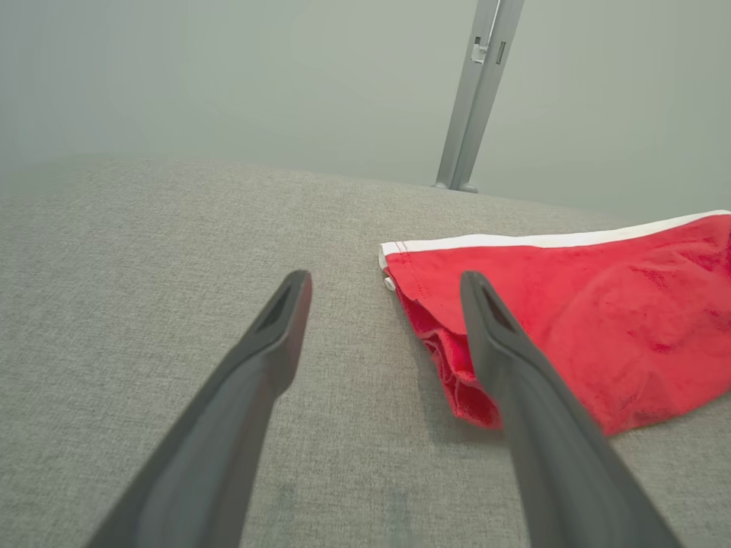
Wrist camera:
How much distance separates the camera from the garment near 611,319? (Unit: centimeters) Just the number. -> 22.6
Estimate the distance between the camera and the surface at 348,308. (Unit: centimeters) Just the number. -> 24.2
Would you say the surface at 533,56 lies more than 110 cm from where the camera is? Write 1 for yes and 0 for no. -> 0
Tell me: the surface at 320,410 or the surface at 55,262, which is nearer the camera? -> surface at 320,410
